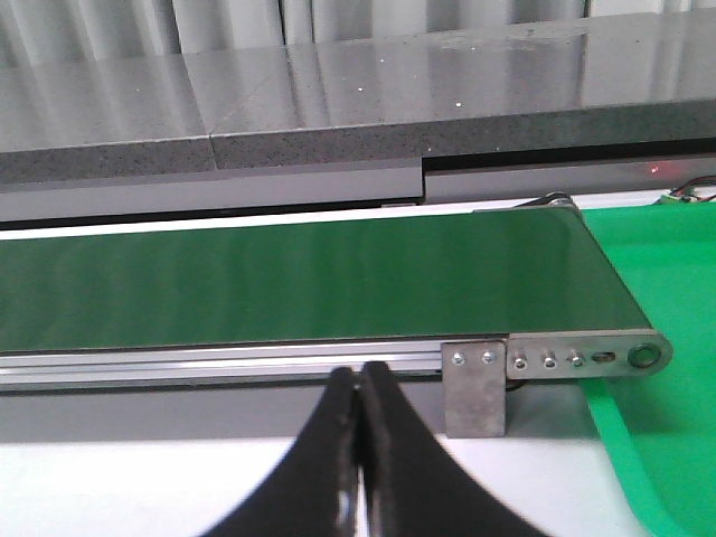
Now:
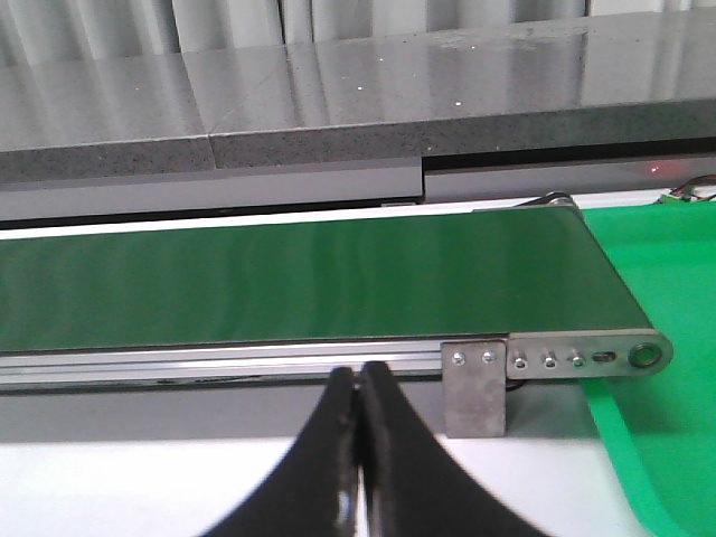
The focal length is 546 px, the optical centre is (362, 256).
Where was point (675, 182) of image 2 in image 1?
[675, 183]
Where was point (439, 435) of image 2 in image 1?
[439, 435]
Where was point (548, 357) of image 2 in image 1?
[548, 357]
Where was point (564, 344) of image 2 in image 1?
[564, 344]
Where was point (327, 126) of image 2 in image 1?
[327, 127]
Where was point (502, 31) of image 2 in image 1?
[502, 32]
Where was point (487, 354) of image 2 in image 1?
[486, 354]
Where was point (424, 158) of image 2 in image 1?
[424, 159]
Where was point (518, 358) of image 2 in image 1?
[518, 358]
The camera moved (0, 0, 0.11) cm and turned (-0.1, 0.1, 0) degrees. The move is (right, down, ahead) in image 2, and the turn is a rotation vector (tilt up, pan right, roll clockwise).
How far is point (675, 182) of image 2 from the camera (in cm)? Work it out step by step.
Same point in image 1: (675, 183)
Lens distortion: small
With the camera's turn undone = (675, 183) rotated by (0.1, -0.1, 0) degrees = (674, 182)
Parallax in x = 674 − 675 = -1 px, too small to triangulate
Depth by eye ≈ 57.8 cm
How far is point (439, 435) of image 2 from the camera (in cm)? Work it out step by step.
Same point in image 1: (439, 435)
Lens distortion: small
With the camera's turn undone = (439, 435) rotated by (0.1, -0.1, 0) degrees = (438, 434)
Parallax in x = 438 − 439 = -1 px, too small to triangulate
Depth by eye ≈ 32.9 cm
